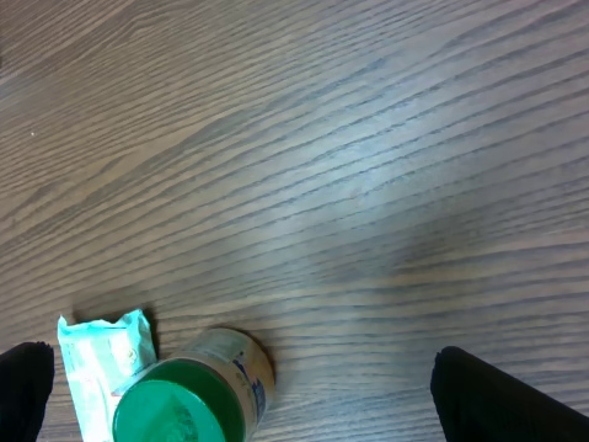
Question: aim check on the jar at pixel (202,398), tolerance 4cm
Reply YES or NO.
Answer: NO.

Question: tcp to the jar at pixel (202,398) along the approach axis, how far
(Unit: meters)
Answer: 0.064m.

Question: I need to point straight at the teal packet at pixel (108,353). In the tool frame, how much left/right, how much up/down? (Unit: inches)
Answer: Left 3.7in; down 5.0in.

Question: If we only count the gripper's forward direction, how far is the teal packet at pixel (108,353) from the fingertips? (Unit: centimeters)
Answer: 13.8cm.

